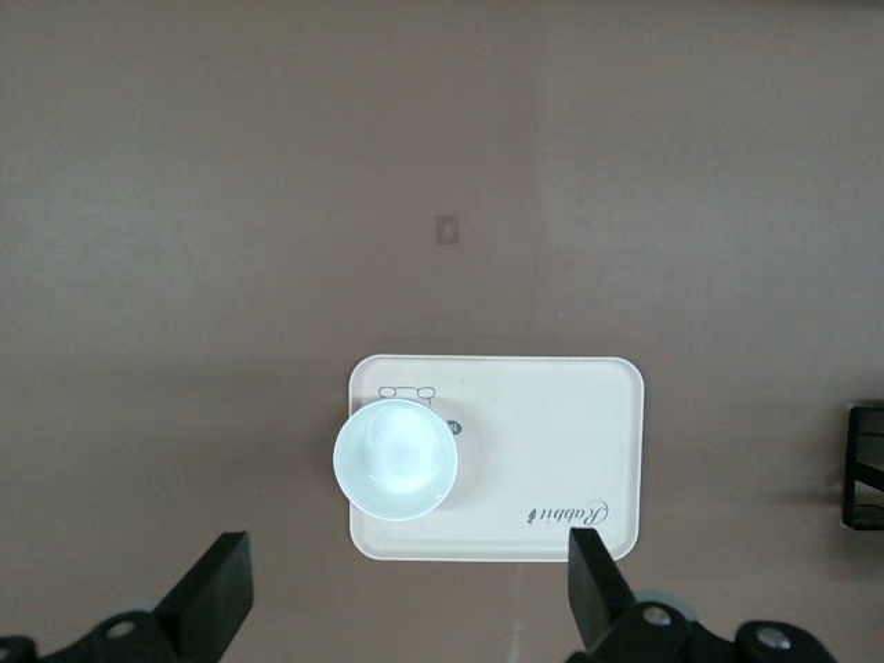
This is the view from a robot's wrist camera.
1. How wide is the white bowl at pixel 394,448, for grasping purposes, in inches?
4.7 inches
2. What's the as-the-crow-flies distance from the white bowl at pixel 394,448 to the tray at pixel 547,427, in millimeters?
162 millimeters
